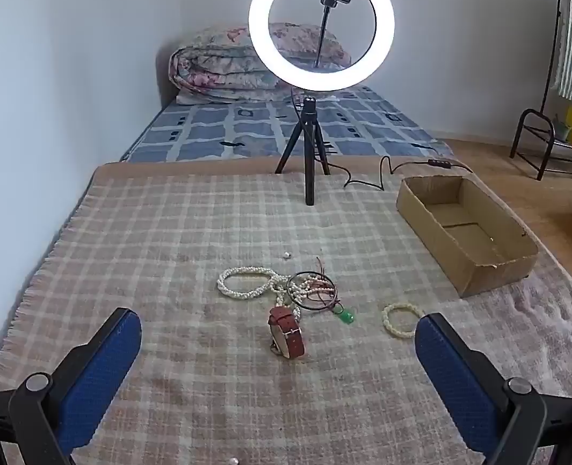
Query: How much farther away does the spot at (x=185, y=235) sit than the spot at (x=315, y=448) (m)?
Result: 0.259 meters.
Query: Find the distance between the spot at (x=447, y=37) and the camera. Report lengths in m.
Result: 1.575 meters.
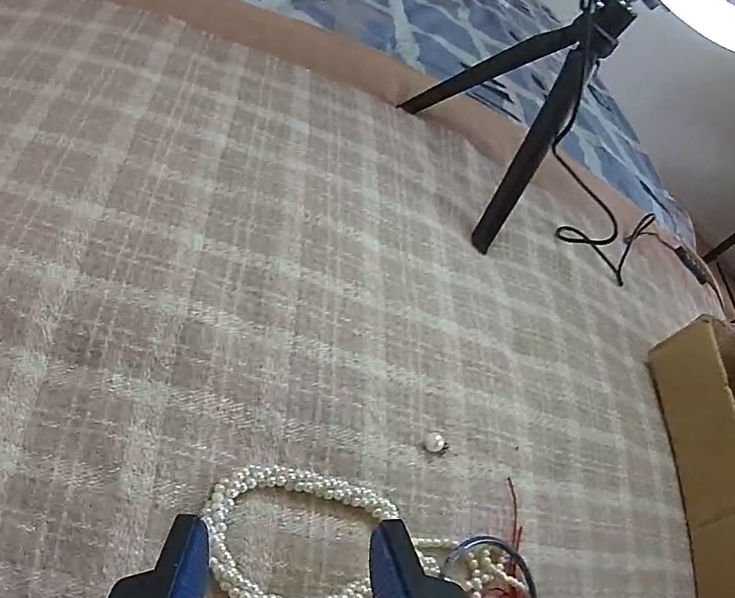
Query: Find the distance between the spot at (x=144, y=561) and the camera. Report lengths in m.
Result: 0.157 meters.
